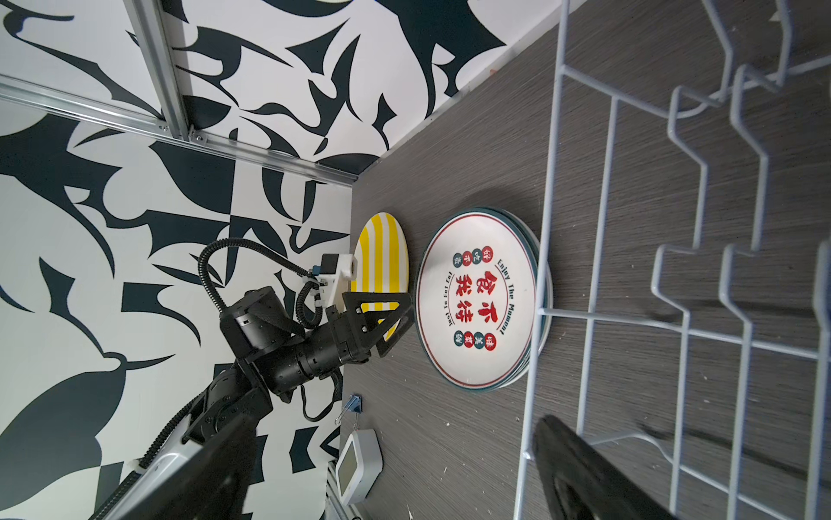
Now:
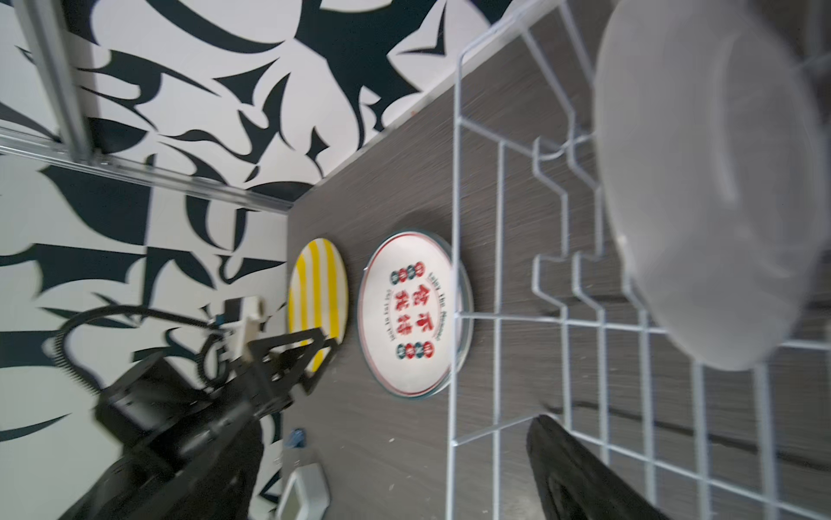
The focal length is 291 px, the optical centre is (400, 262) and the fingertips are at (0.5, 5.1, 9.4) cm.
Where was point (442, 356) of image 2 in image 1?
[507, 351]
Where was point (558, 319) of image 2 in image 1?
[675, 326]
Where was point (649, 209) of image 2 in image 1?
out of view
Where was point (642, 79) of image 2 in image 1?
out of view
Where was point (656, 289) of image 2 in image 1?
out of view
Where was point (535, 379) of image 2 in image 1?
[630, 392]
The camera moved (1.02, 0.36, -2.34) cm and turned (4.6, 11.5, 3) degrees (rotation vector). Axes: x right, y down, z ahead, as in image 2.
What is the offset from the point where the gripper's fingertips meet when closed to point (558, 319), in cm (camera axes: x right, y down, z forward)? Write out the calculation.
Same point in image 1: (675, 326)
Lens distortion: small
Without the rotation = (675, 326) rotated by (-4.6, -11.5, -3) degrees = (587, 328)
Parallax in x = 587 - 558 = 29 px
Pixels from centre = 587 - 400 = 187 px
Depth = (focal length * move right - pixels from centre * move ahead) / parallax = (291 * 1.02 - 187 * (-2.34)) / 29 = (296.82 - (-437.58)) / 29 = 734.4 / 29 = 25.3 cm
Right of the camera ~ 13.8 cm
Down from the camera ~ 4.6 cm
From the fingertips = (right, down, depth) - fingertips = (13.8, 4.6, 25.3) - (0.5, 5.1, 9.4) = (13.3, -0.5, 15.9) cm
Between the fingers? no
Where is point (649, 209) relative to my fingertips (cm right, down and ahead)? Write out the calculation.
Same point in image 1: out of view, so can't triangulate
Depth by eye ~ 10.6 cm
Right of the camera = (x - centre x) * depth / focal length = (649 - 400) * 10.6 / 291 = 9.1 cm
Down from the camera = (y - centre y) * depth / focal length = (209 - 262) * 10.6 / 291 = -1.9 cm
From the fingertips = (right, down, depth) - fingertips = (9.1, -1.9, 10.6) - (0.5, 5.1, 9.4) = (8.6, -7.0, 1.2) cm
Between the fingers? no
